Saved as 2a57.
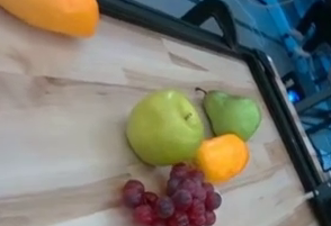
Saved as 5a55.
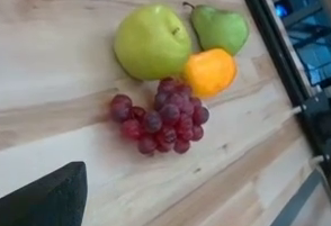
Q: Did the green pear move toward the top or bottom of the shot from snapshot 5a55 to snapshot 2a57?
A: bottom
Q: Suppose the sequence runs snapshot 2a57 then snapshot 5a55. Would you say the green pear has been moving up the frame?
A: yes
